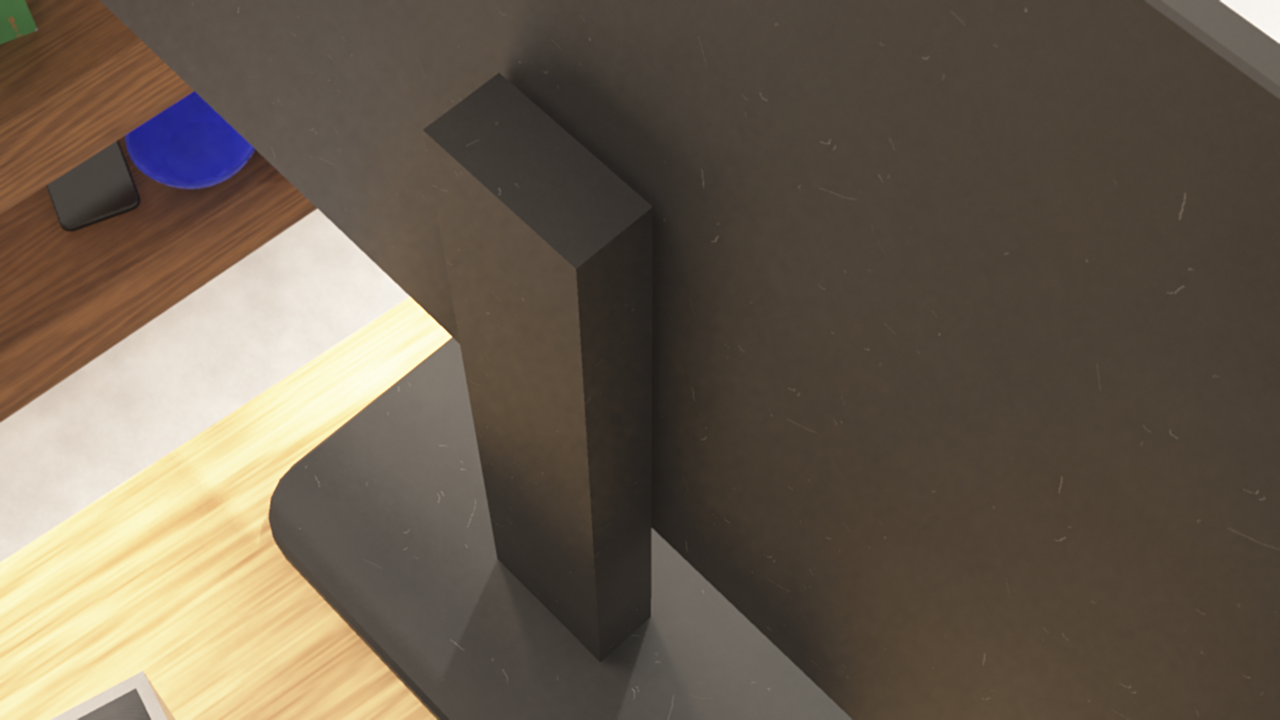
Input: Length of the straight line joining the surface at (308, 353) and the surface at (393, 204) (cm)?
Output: 114.9 centimetres
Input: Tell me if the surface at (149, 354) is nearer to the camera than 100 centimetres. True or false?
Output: false
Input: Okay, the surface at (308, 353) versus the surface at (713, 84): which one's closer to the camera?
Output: the surface at (713, 84)
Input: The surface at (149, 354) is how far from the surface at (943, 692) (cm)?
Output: 133.3 centimetres
